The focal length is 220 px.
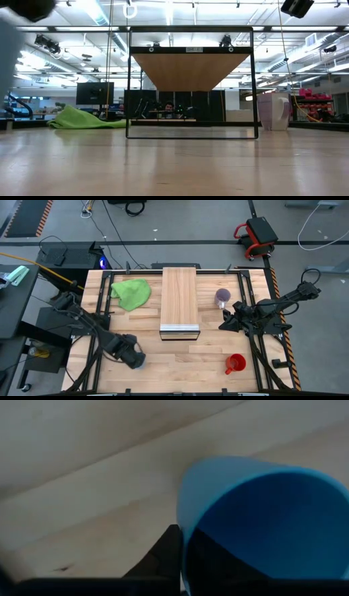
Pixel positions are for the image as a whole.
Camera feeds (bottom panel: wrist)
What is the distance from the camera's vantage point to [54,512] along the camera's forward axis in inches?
7.82

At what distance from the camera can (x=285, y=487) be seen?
0.442ft

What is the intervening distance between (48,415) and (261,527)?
0.591ft

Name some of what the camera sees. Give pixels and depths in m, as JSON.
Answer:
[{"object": "bright blue cup", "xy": [269, 524], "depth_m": 0.148}]

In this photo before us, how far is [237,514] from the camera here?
17.4 centimetres

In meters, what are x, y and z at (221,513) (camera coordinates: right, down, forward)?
(0.038, 0.013, 0.181)

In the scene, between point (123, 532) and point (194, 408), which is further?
point (123, 532)

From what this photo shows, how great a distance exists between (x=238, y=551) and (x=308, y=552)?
4.3 centimetres

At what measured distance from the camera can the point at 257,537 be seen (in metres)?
0.15

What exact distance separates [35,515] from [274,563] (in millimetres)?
202

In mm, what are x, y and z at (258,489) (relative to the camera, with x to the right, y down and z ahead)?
(60, -6, 157)

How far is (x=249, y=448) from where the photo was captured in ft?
0.66

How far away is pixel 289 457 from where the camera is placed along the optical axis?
211 millimetres

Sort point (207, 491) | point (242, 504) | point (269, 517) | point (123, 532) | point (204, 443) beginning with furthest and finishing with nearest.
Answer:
point (123, 532), point (204, 443), point (242, 504), point (269, 517), point (207, 491)

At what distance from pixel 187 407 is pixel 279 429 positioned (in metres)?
0.09

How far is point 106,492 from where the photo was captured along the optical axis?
7.80 inches

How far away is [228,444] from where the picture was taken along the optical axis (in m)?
0.20

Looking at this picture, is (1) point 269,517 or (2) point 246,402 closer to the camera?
(1) point 269,517
